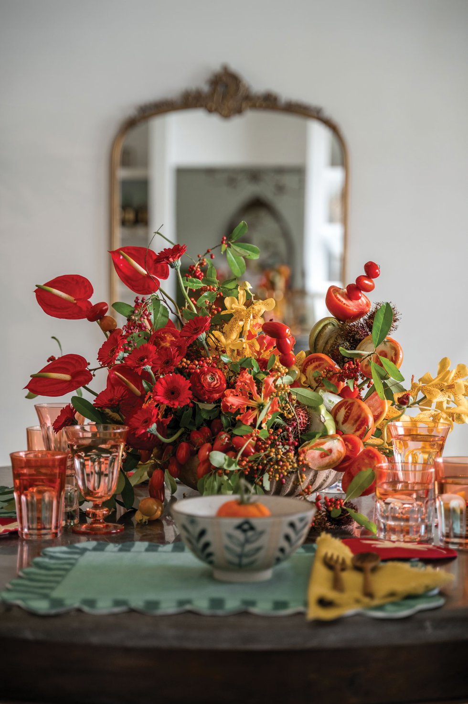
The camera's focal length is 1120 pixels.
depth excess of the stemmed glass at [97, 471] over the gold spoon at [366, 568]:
0.25 metres.
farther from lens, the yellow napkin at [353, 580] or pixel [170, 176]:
Pixel [170, 176].
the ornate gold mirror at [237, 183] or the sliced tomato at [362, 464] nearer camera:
The sliced tomato.
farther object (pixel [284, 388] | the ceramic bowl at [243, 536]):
Pixel [284, 388].
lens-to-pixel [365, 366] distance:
1.54 metres.
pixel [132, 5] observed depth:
3.37 metres.
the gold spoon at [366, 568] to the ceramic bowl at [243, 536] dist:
0.14 metres.
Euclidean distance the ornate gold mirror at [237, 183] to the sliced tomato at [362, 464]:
2.21 metres.
